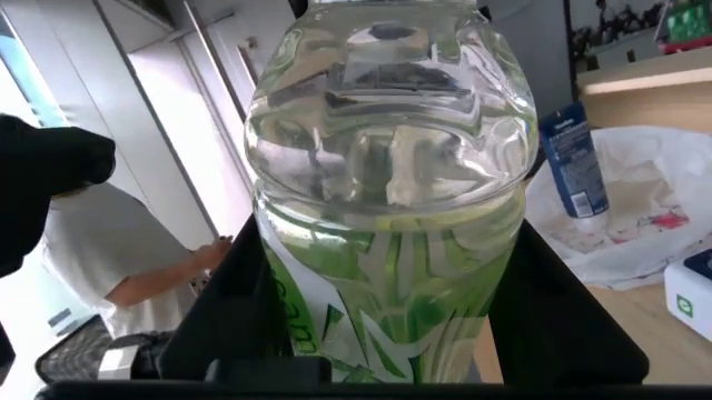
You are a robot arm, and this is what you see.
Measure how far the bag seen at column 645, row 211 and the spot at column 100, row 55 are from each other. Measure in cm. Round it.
221

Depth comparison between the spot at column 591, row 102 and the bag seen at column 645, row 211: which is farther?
spot at column 591, row 102

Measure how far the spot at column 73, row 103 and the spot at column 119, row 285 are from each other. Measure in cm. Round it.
131

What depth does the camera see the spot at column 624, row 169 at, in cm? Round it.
58

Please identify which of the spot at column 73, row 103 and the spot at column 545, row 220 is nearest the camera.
spot at column 545, row 220

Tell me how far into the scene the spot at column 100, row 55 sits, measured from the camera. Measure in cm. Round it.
178

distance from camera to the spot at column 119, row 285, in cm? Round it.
98

